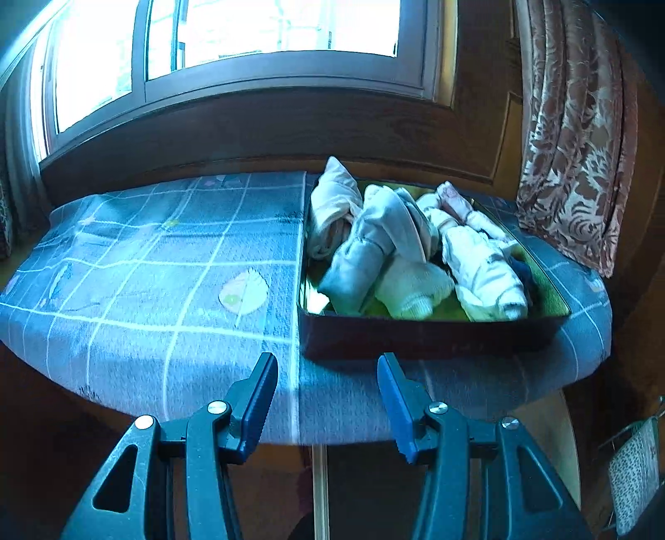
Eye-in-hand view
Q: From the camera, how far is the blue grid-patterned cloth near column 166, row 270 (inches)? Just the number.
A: 10.1
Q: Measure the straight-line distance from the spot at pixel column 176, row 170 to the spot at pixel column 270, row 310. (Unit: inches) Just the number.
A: 18.0
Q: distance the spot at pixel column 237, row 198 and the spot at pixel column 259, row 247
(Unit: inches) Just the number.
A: 6.0
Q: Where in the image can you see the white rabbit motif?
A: White rabbit motif not found.
